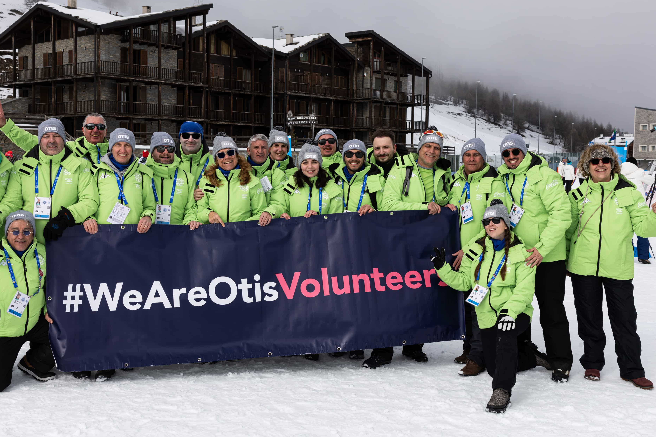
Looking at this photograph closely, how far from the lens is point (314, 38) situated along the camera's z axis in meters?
46.6

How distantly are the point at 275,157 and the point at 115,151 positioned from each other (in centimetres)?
167

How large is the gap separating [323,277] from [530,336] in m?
1.80

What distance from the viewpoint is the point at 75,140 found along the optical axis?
5.27 m

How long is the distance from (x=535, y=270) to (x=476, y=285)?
46 cm

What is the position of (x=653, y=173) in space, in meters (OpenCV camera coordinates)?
(8.48, -1.19, 16.93)

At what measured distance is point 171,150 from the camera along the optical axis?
5.21m

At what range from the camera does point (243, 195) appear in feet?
17.3

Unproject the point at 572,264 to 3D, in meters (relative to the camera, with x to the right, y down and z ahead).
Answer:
(1.91, 0.36, 5.09)

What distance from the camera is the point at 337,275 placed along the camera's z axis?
5121 mm

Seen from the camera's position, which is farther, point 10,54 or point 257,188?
point 10,54

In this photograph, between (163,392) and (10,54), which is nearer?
(163,392)

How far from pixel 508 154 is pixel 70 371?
3.77 metres

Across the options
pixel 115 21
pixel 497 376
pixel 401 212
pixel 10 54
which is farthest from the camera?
pixel 10 54

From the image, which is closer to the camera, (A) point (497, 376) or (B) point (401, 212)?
(A) point (497, 376)

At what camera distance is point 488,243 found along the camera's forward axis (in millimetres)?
4767

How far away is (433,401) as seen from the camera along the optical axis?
4.42m

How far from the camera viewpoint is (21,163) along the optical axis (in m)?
4.79

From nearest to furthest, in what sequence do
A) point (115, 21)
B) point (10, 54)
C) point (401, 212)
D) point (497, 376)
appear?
point (497, 376)
point (401, 212)
point (115, 21)
point (10, 54)

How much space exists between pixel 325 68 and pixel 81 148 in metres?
44.2

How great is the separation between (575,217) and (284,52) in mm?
41362

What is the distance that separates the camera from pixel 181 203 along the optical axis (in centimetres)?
537

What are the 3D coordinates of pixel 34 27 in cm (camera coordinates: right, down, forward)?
(-1843, -1201, 3850)
